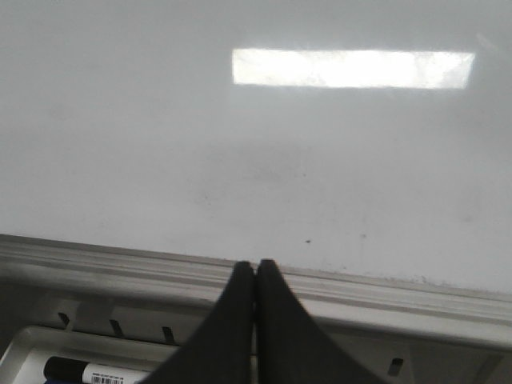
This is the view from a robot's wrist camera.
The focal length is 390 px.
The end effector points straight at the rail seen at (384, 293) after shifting 0.064 meters to the right and 0.052 meters down.
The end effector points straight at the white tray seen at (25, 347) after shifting 0.166 meters to the left and 0.138 meters down.
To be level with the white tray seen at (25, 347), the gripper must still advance 0.127 meters.
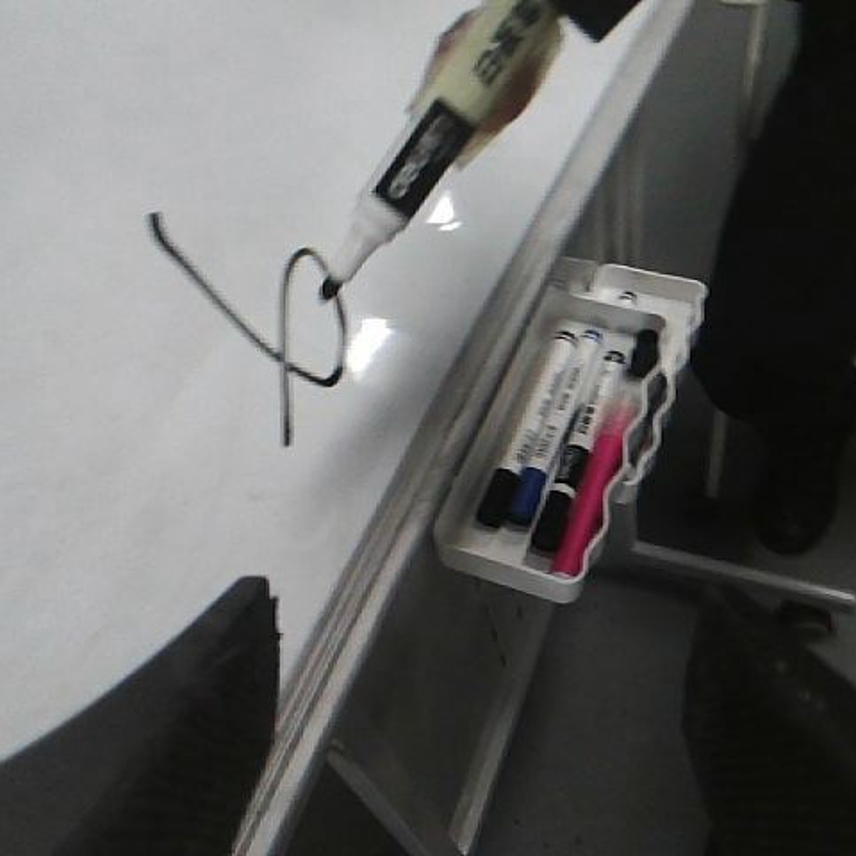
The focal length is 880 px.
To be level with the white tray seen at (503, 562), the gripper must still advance 0.296 meters.
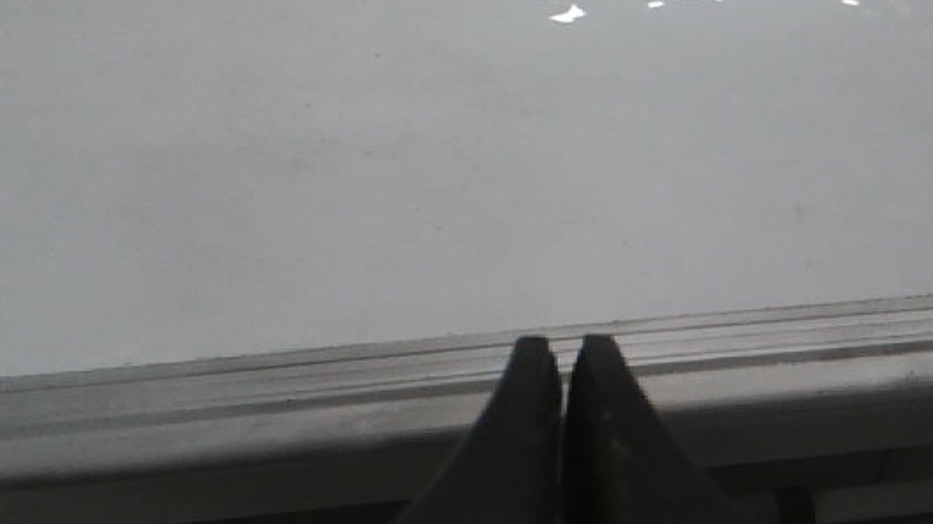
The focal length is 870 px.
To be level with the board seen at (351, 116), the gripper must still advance 0.071 meters.
